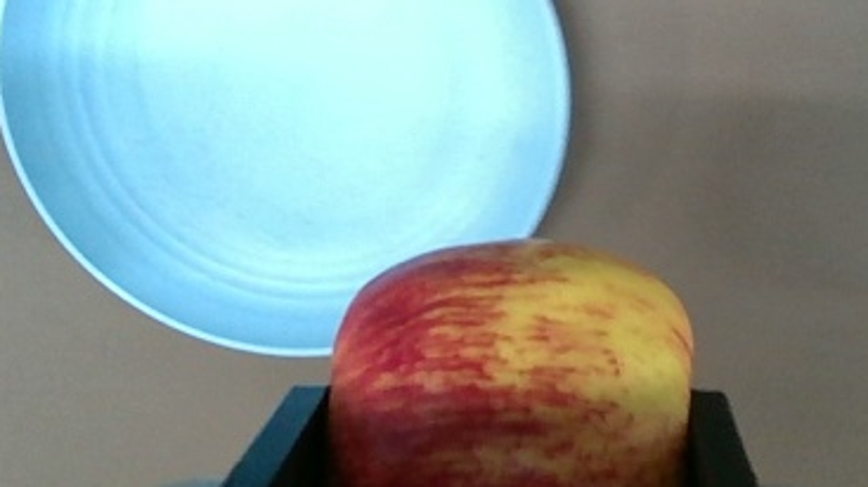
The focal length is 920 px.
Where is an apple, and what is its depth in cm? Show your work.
Location: (512, 377)
Opposite edges: (330, 453), (682, 464)
Size in pixels = √((682 − 330)² + (464 − 453)²) = 352 px
Physical size ≈ 5.3 cm
Depth = focal length × physical size ÷ size in pixels = 920 × 5.3 ÷ 352 = 13.9 cm
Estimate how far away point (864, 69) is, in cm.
34.7
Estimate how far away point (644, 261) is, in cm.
36.6
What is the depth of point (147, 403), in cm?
38.1
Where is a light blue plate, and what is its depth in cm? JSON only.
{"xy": [280, 53], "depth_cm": 33.5}
